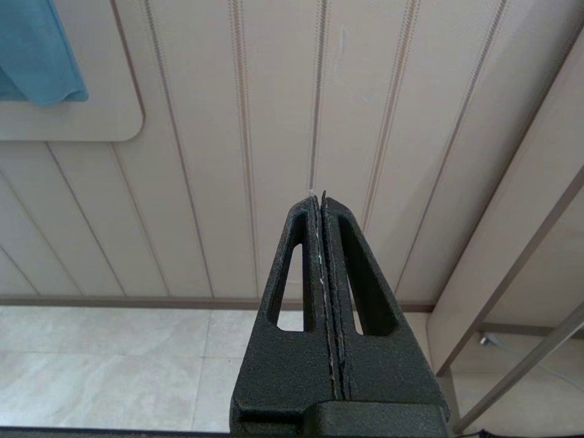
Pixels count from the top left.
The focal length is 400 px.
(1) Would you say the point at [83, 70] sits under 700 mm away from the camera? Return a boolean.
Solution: true
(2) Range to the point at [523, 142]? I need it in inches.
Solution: 25.4 in
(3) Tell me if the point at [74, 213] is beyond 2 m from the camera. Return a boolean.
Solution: false
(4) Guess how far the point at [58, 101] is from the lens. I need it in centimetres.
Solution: 56.6 cm
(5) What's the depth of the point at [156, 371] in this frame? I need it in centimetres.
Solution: 91.5 cm
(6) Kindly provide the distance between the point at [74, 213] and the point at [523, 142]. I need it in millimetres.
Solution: 829 mm
